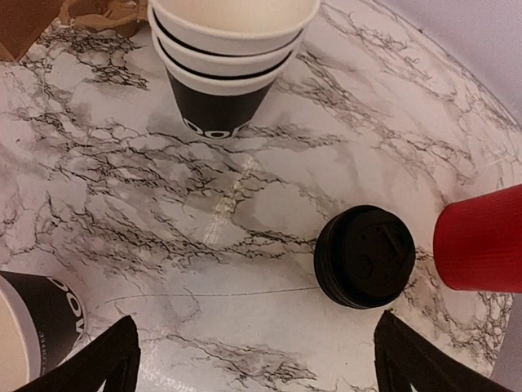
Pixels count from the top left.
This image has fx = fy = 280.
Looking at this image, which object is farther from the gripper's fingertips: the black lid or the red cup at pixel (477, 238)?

The red cup

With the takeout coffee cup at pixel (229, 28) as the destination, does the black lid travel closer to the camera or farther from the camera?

Closer

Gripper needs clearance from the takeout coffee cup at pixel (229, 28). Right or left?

Right

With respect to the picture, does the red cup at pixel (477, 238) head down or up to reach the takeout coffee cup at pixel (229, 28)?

Up

